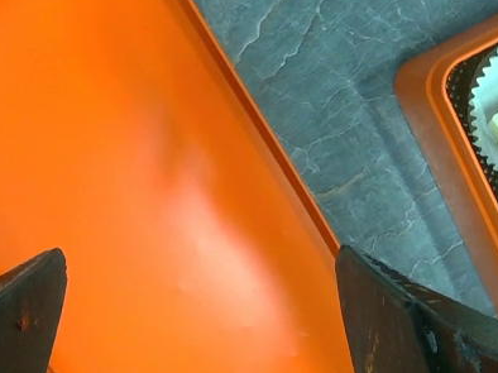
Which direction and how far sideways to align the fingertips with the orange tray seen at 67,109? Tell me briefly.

Should be 7.7 cm to the left.

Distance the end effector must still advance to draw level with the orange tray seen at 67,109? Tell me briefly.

The orange tray seen at 67,109: 13.7 cm.

